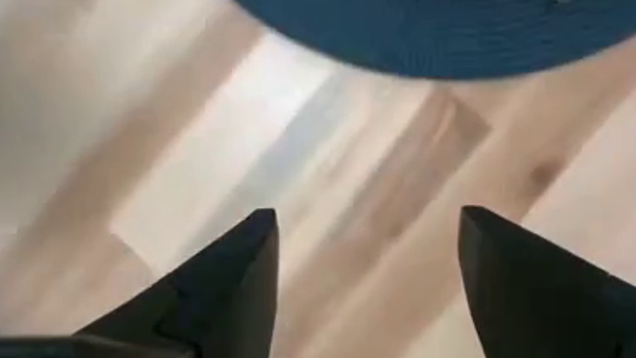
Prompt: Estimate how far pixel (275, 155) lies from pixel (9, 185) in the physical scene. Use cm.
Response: 15.9

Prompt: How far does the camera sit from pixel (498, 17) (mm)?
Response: 294

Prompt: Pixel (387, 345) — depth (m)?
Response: 0.306

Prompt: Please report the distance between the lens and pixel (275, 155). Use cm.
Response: 30.8

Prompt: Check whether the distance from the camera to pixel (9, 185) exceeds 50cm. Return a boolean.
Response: false

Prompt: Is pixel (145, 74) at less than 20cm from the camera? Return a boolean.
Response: false

